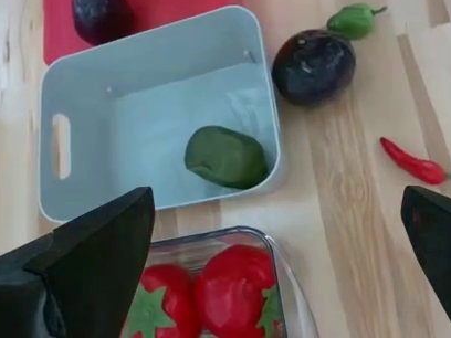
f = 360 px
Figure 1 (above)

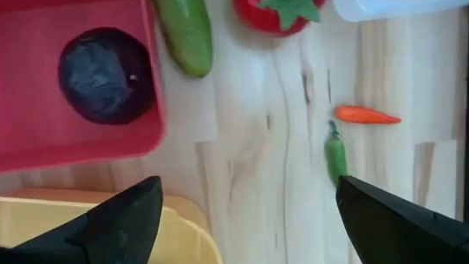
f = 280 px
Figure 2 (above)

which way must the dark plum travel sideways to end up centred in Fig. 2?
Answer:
right
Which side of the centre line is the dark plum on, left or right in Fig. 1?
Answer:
right
